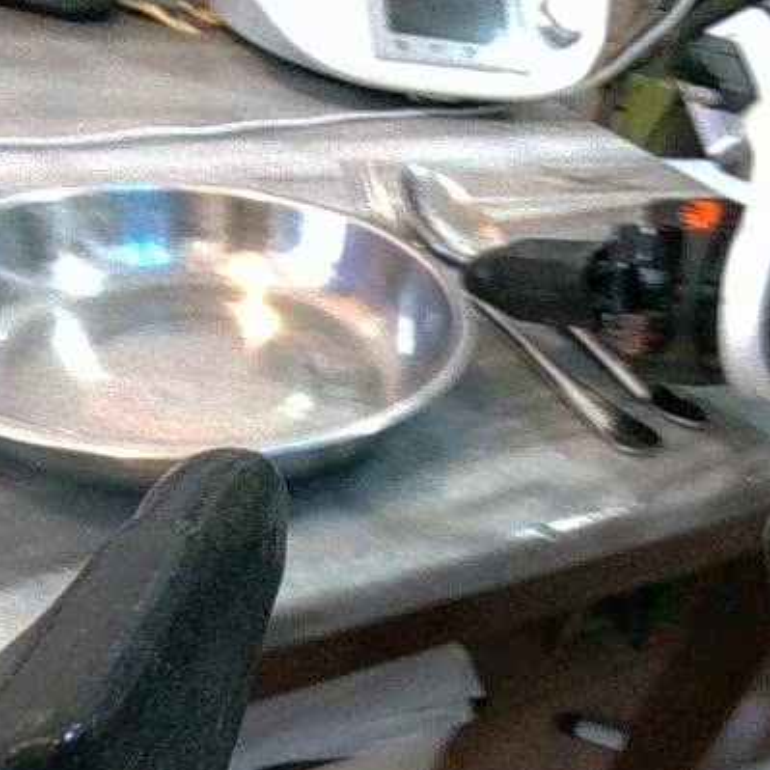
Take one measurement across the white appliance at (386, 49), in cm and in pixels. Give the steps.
True size ≈ 23.3 cm
Endpoints: (265, 49), (601, 49)
Size in the image = 601 − 265 = 336 px
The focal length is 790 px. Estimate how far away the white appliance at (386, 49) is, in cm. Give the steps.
Depth = focal length × true size ÷ size in the image = 790 × 23.3 ÷ 336 = 54.8 cm
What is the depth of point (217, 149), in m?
0.393
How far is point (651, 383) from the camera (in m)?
0.265
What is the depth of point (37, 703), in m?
0.057
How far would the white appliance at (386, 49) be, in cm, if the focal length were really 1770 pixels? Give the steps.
Depth = focal length × true size ÷ size in the image = 1770 × 23.3 ÷ 336 = 122.7 cm
